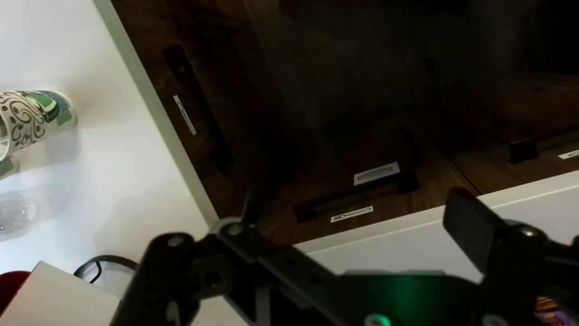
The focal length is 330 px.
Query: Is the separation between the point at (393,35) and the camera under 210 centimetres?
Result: yes
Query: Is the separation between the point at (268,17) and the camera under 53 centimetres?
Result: no
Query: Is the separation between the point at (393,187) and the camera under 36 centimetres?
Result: no
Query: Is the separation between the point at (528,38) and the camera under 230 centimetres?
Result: yes
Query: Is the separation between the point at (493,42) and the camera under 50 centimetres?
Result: no
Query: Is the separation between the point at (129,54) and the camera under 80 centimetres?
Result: yes
